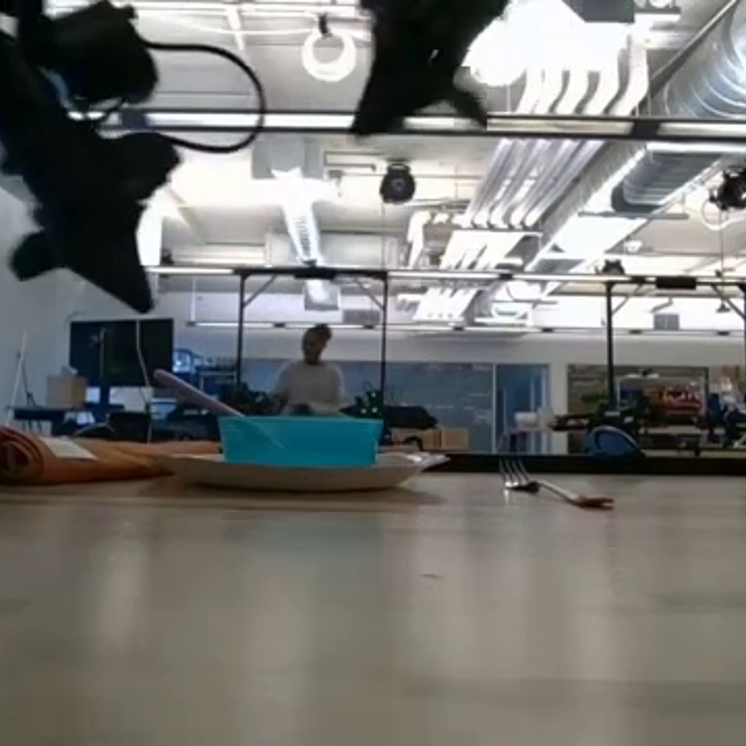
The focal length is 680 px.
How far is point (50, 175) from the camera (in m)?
0.480
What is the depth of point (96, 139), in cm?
50.6
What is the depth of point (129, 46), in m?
0.514
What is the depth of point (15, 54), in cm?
47.6
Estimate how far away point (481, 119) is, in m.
0.573
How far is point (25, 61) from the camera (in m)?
0.480
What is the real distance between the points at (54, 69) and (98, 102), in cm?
3.6
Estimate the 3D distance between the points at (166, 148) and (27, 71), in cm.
11.9
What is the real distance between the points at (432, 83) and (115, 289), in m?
0.296
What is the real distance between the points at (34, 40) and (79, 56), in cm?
4.7
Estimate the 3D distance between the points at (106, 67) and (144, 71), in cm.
3.1
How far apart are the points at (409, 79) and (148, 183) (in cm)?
22.5
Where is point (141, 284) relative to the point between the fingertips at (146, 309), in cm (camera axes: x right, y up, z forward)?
0.0, 1.8, -0.9
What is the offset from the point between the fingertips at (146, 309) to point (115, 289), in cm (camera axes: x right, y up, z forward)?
-2.1, 1.5, -1.0
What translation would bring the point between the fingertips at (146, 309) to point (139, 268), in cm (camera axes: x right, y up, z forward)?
-0.2, 3.1, -1.0
